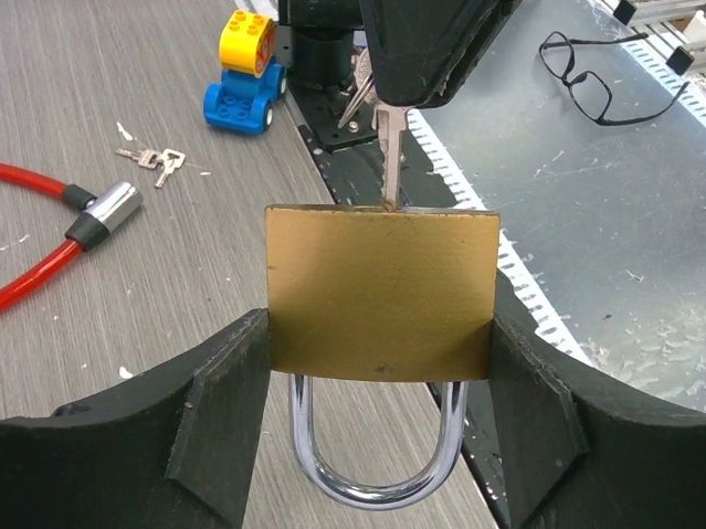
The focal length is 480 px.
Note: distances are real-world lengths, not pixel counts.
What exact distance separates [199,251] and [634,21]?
659 mm

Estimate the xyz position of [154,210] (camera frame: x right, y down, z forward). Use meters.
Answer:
(-0.164, -0.045, 0.406)

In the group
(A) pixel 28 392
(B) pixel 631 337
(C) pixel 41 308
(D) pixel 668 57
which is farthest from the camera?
(D) pixel 668 57

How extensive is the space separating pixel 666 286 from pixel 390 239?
0.395 metres

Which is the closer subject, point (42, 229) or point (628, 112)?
point (42, 229)

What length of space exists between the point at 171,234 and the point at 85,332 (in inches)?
3.81

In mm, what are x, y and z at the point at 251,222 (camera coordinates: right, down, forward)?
(-85, -35, 409)

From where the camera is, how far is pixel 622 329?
38.4 centimetres

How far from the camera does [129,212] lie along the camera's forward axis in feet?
1.281

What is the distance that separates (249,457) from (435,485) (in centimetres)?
6.4

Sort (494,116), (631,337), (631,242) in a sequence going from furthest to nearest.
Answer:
1. (494,116)
2. (631,242)
3. (631,337)

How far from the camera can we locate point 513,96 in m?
0.531

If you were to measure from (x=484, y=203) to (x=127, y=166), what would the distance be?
32.2 centimetres

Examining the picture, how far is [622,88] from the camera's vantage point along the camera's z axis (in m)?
0.562

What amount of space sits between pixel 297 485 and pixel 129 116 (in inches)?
14.26

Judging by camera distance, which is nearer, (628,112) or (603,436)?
(603,436)

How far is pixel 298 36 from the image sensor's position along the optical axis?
1.474ft

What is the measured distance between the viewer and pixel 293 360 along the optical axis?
14.2 centimetres

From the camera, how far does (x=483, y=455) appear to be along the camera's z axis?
0.325m

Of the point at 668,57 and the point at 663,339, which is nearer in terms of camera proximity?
the point at 663,339

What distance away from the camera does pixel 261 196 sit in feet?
1.396

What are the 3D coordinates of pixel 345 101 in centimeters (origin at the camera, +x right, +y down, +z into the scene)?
(-0.7, -16.8, 49.1)

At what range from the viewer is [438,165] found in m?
0.463
